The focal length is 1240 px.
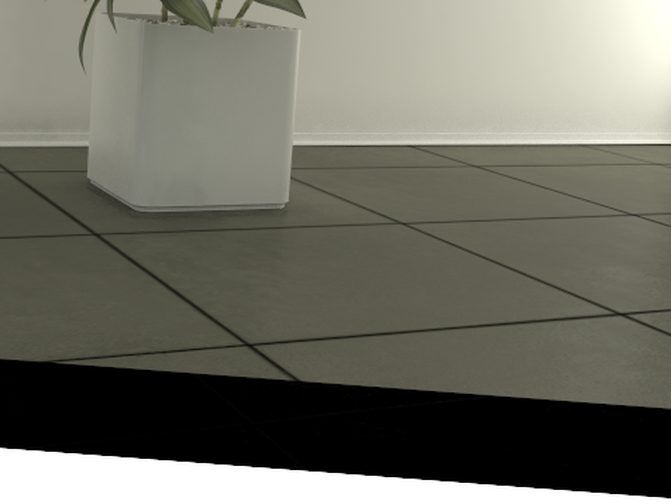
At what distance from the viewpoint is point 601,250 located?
2322 millimetres

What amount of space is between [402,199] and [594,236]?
425mm

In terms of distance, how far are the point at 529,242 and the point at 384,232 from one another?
271mm

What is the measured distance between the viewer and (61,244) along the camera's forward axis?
2.03 m

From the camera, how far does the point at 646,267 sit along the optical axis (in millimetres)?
2217

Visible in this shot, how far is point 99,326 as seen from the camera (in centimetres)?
162

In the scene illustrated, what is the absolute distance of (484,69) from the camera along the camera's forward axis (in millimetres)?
3564

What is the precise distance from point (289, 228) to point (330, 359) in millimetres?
752

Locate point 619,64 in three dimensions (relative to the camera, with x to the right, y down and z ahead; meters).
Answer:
(0.87, -0.57, 3.80)

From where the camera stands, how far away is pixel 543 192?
2.89m

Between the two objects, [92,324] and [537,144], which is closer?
[92,324]

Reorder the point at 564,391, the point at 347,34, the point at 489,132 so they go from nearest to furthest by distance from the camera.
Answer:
the point at 564,391
the point at 347,34
the point at 489,132

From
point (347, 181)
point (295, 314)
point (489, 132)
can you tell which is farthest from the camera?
point (489, 132)

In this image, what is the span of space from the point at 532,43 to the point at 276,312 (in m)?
2.10

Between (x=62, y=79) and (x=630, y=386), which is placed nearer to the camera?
(x=630, y=386)

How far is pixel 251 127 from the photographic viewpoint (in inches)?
93.7

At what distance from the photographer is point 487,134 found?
142 inches

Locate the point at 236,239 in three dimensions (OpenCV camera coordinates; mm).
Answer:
(-173, -22, 2169)

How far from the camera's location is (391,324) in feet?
5.72

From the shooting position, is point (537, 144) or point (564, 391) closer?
point (564, 391)

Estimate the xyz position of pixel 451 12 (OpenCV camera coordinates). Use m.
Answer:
(0.33, -0.67, 3.47)

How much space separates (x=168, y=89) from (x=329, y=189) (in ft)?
1.79

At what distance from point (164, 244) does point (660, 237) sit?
1007 millimetres
